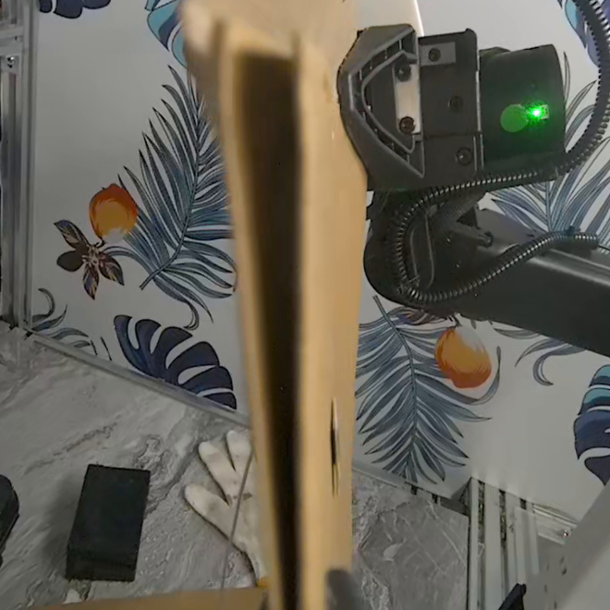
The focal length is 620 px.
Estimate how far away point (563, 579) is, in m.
0.51
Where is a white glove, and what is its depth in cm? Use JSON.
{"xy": [230, 461], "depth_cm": 80.2}
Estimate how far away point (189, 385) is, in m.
0.97
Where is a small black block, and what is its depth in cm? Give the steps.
Pixel: (113, 496)
Opposite edges: (74, 519), (140, 529)
Apparent size = sqrt((140 - 74)**2 + (529 - 519)**2) = 67 px
Physical size ~ 6.9 cm
Distance = focal length * physical size / apparent size = 620 * 6.9 / 67 = 63.9 cm
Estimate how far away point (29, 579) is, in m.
0.62
